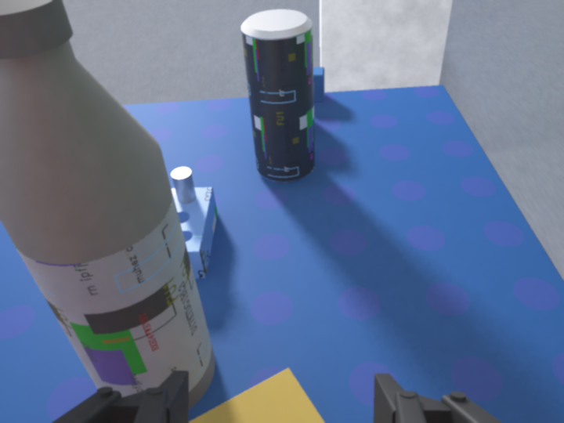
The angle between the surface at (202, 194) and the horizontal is 0°.
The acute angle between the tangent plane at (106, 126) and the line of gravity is 26°.
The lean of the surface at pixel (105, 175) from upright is 26°.
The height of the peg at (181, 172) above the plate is 2.4 centimetres.
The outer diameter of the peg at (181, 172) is 1.5 centimetres.
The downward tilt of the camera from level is 40°.
